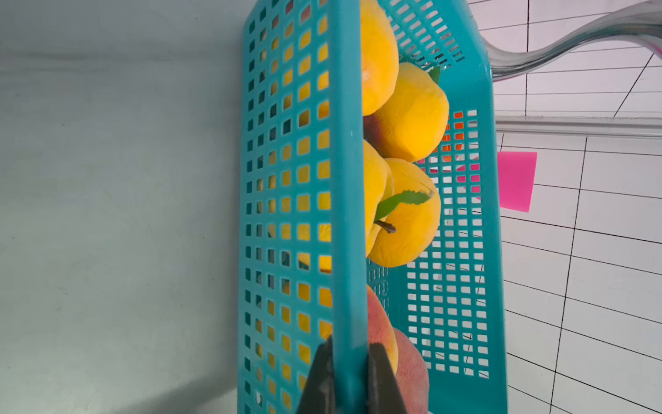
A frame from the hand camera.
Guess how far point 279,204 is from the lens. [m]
Depth: 0.132 m.

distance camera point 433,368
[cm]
Depth: 26.9 cm.

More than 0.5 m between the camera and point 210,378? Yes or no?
No

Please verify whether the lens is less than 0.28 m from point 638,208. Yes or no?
No

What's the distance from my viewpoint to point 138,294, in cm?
Its depth is about 15.5 cm.

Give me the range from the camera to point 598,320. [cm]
I'd say 56.0 cm.

